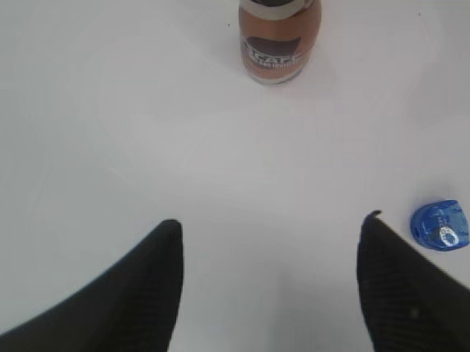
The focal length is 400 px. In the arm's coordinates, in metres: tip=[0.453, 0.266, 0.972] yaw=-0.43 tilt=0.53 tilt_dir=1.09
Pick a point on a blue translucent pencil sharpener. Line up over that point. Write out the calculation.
Blue translucent pencil sharpener: at (439, 224)
Where the gripper would land: (259, 222)
Error right in the picture ≈ 0.137 m
Error up in the picture ≈ 0.002 m
Picture right, in the arm's axes = (cos(yaw), sin(yaw)) = (cos(-0.43), sin(-0.43)) = (0.909, -0.417)
Picture up, in the arm's axes = (-sin(yaw), cos(yaw)) = (0.417, 0.909)
Move = error right · picture right + error up · picture up = 0.137 · (0.909, -0.417) + 0.002 · (0.417, 0.909) = (0.125, -0.055) m
Goal = tip + move = (0.453, 0.266) + (0.125, -0.055) = (0.578, 0.211) m
Distance to move = √(0.125² + (-0.055)²) = 0.137 m
Lined up already (within 0.02 m)? 0.137 ≥ 0.02, so no
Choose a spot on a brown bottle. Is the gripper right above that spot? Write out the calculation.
Brown bottle: at (281, 8)
Where the gripper would land: (259, 222)
Error right in the picture ≈ 0.008 m
Error up in the picture ≈ 0.126 m
Picture right, in the arm's axes = (cos(yaw), sin(yaw)) = (cos(-0.43), sin(-0.43)) = (0.909, -0.417)
Picture up, in the arm's axes = (-sin(yaw), cos(yaw)) = (0.417, 0.909)
Move = error right · picture right + error up · picture up = 0.008 · (0.909, -0.417) + 0.126 · (0.417, 0.909) = (0.060, 0.111) m
Goal = tip + move = (0.453, 0.266) + (0.060, 0.111) = (0.513, 0.377) m
Distance to move = √(0.060² + 0.111²) = 0.126 m
Lined up (within 0.02 m)? 0.126 ≥ 0.02, so no
